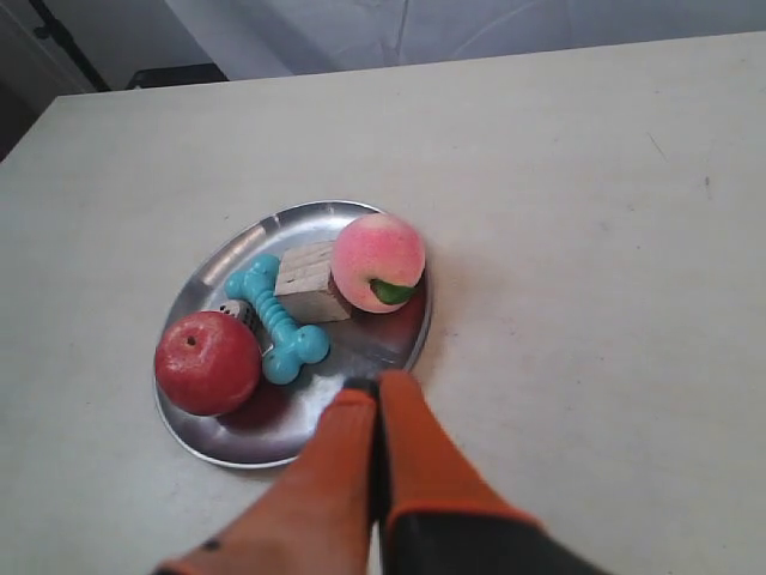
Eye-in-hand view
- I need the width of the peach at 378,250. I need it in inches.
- 2.8 in
